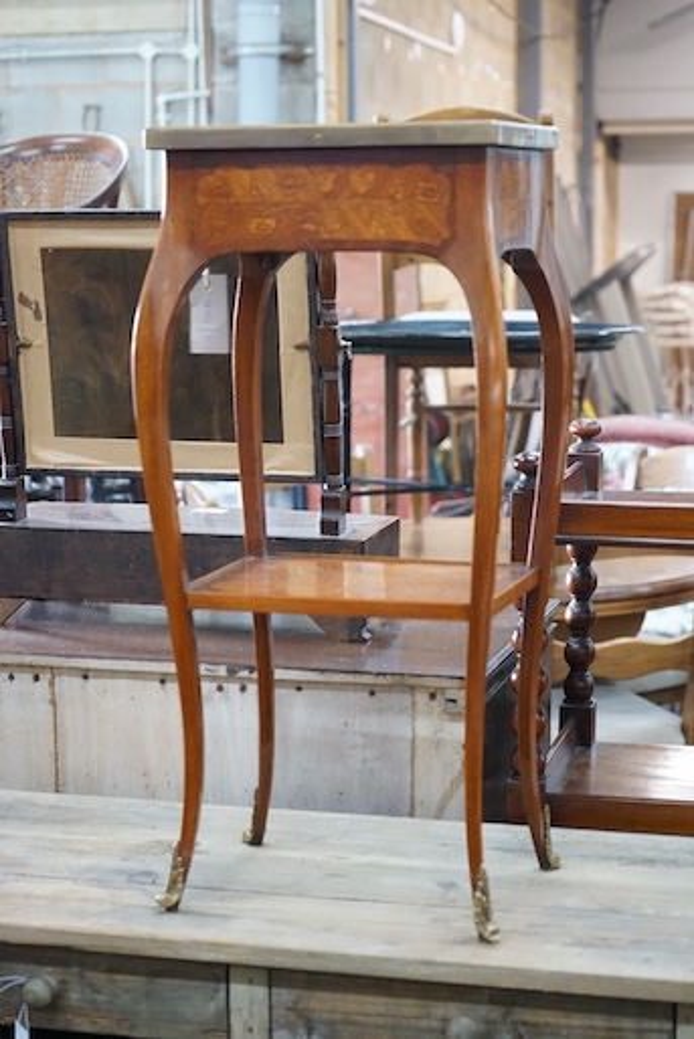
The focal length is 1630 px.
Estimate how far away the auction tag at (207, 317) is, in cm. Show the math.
Edge pixels: (209, 269), (208, 355)
Actual size ≈ 13.9 cm
Apparent size = √((209 − 208)² + (355 − 269)²) = 86 px
Depth = focal length × actual size ÷ apparent size = 1630 × 13.9 ÷ 86 = 263.5 cm
